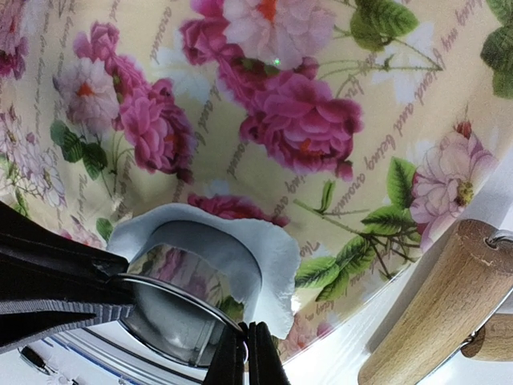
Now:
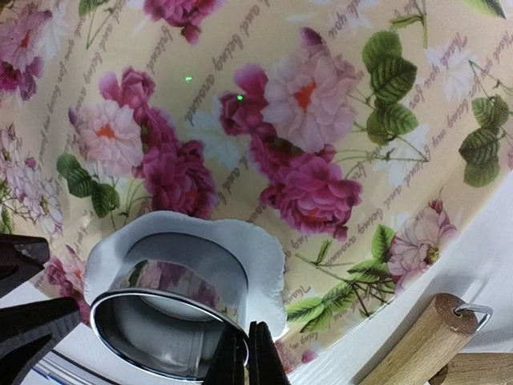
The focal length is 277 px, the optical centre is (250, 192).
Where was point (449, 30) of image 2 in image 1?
out of view
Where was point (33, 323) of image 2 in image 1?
on the gripper
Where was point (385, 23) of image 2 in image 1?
out of view
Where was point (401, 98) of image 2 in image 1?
out of view
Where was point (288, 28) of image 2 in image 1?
out of view
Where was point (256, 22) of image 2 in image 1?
out of view
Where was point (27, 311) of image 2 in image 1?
on the gripper
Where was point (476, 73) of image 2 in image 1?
out of view
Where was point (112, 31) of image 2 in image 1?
out of view
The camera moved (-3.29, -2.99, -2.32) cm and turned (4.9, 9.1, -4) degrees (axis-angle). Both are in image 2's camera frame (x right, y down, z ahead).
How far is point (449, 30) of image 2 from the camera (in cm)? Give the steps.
In image 1: out of view, so can't triangulate
Depth by eye ≈ 6.5 cm
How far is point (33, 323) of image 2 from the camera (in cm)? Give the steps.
In image 1: it moves with the camera, so can't triangulate
Depth by eye ≈ 6.3 cm
